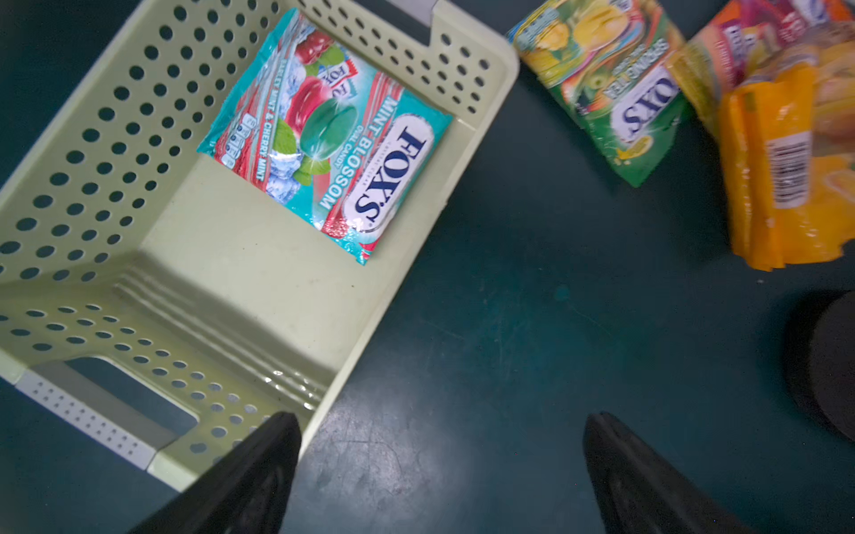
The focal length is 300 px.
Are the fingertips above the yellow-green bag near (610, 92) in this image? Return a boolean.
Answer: False.
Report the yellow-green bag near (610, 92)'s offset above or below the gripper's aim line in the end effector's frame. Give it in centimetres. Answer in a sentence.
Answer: Offset is 9.4 centimeters up.
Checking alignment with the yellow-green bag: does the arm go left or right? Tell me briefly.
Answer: Right, that's it.
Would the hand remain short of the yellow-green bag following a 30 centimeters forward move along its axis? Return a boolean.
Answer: False
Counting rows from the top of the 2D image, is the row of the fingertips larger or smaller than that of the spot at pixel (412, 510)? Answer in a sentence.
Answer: The row number is smaller for the fingertips.
